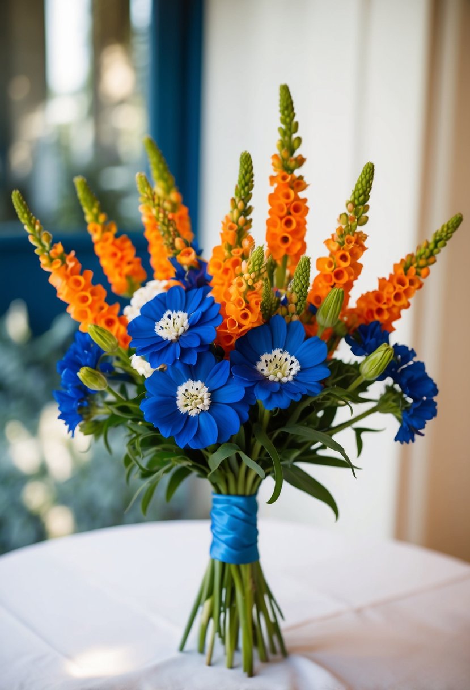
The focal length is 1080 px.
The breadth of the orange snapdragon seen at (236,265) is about 0.04 metres.
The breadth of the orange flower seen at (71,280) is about 0.03 metres.
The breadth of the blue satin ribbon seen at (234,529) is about 0.04 metres.
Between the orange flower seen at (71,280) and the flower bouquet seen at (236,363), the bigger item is the flower bouquet.
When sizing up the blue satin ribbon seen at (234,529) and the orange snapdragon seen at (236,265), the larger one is the orange snapdragon.
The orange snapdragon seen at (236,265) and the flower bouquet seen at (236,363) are 0.08 metres apart.
